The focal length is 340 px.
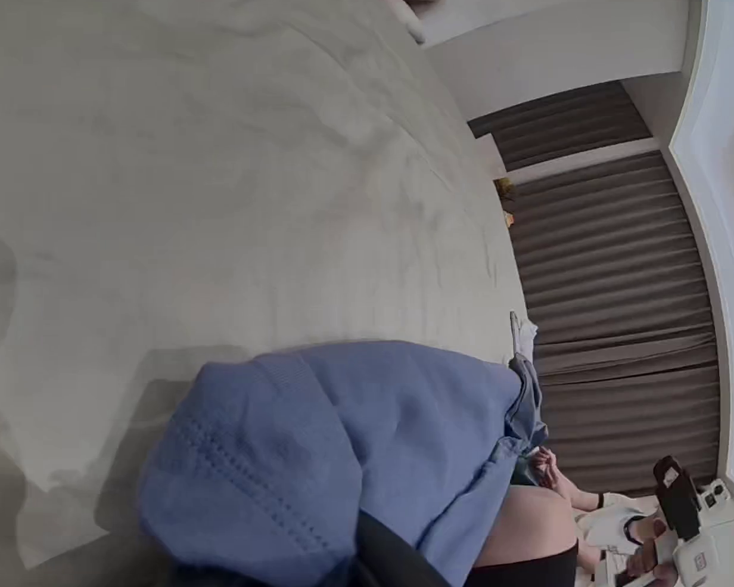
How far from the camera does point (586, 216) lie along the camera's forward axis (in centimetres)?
303.0

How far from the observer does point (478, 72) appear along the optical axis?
6.017ft

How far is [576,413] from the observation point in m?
2.828

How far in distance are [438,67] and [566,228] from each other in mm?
2176

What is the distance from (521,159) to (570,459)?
3.161m

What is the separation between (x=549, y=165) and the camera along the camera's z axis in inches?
128.13

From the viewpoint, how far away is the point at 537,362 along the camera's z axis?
3113mm

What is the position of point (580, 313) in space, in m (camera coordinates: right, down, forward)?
(2.128, 0.121, 2.970)

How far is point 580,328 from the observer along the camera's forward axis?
2946mm

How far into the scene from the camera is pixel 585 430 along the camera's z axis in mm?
2747

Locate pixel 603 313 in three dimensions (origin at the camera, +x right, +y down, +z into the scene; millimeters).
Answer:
(2334, 97, 2848)

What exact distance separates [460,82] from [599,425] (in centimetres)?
316.1

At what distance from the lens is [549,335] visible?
310.0cm

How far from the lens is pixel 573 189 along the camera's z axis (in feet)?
10.228

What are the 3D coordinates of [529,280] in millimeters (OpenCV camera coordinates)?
(1686, -172, 3286)
